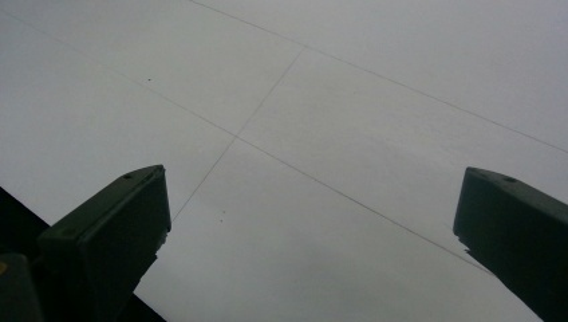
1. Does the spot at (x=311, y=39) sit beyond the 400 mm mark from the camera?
No
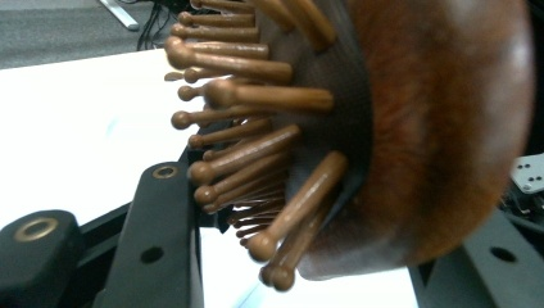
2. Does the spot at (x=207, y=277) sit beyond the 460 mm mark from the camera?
No
